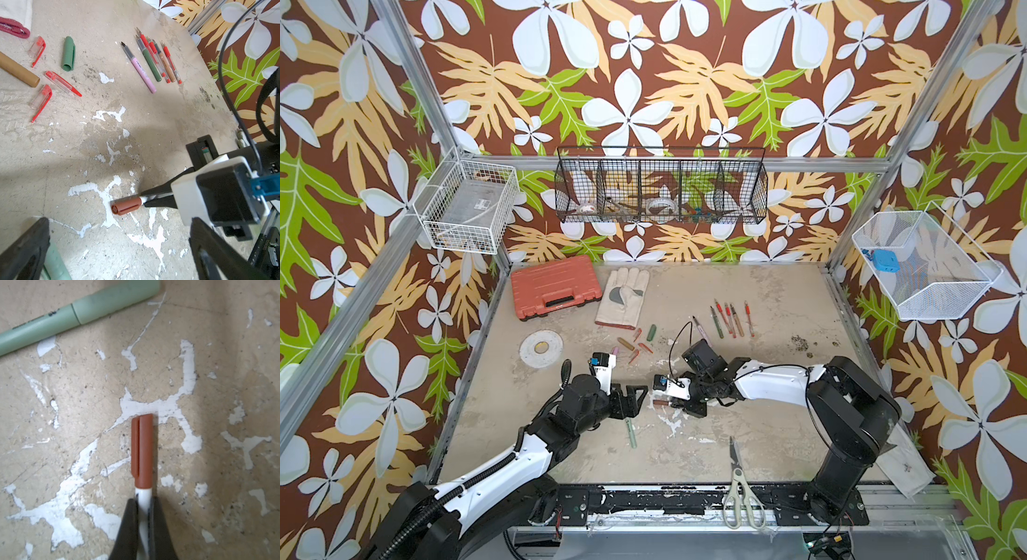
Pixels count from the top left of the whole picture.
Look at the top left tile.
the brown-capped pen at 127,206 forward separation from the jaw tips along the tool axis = 7.6 cm
